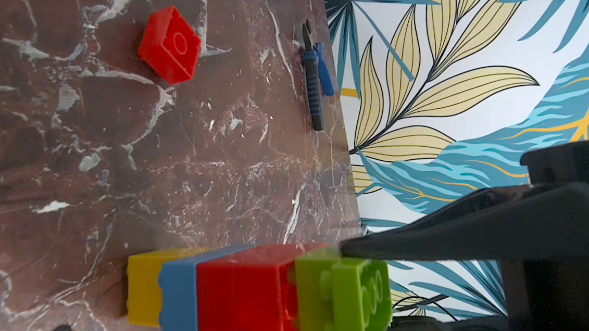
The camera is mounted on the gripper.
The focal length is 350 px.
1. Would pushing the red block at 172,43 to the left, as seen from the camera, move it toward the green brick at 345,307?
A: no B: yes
A
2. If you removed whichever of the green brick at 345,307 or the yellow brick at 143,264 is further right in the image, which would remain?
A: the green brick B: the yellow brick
B
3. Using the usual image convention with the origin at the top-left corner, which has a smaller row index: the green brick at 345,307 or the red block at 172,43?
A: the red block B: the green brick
A
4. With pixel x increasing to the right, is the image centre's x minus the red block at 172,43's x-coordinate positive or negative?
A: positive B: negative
A
